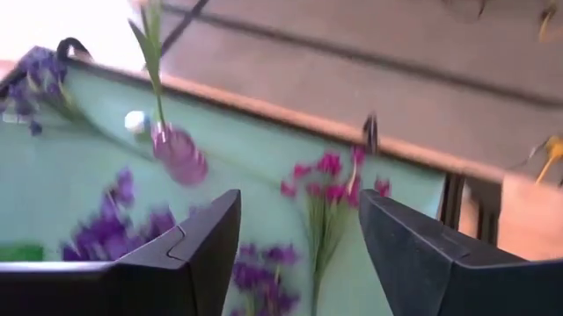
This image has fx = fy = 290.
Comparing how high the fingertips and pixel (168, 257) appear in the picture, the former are higher.
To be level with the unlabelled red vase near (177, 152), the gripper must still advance 302 millimeters.
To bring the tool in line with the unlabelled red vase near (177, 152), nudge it left.
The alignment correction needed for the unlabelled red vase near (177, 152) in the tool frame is 164 millimeters left and 89 millimeters down.
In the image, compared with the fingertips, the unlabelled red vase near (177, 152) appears higher.
